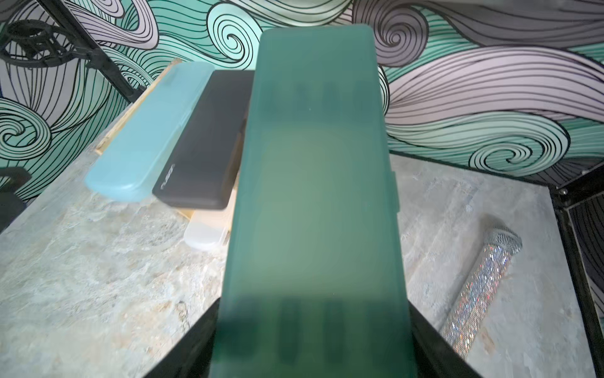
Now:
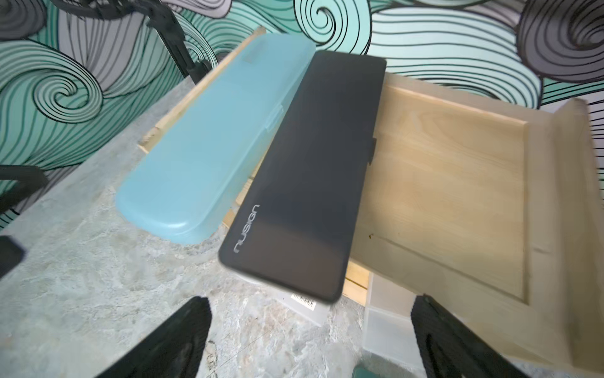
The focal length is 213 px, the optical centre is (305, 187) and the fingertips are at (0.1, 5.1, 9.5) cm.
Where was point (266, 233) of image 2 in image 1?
[179, 178]
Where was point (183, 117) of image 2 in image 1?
[125, 127]
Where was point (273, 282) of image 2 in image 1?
[184, 199]
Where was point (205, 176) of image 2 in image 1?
[141, 158]
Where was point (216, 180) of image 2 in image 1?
[150, 158]
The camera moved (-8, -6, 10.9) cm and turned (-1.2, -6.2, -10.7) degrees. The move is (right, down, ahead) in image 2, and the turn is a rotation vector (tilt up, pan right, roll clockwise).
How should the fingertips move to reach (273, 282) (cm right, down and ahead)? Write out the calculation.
Same point in image 1: (184, 199)
Lens distortion: small
Corrected for the turn = (184, 199) rotated by (1.2, 6.2, 10.7) degrees = (213, 175)
Disparity in y = 175 - 282 = -107 px
Pixels from centre = 175 - 187 = -12 px
Depth = (focal length · move down - pixels from centre · move ahead) / disparity = (213 · (-6) - (-12) · 10.9) / (-107) = (-1278 - (-130.8)) / (-107) = -1147.2 / (-107) = 10.7 cm
Right of the camera ≈ -1.6 cm
Down from the camera ≈ 4.5 cm
From the fingertips = (right, down, depth) - fingertips = (-1.6, 4.5, 10.7) - (0.1, 5.1, 9.5) = (-1.7, -0.6, 1.2) cm
Would the fingertips close on that exact spot? maybe
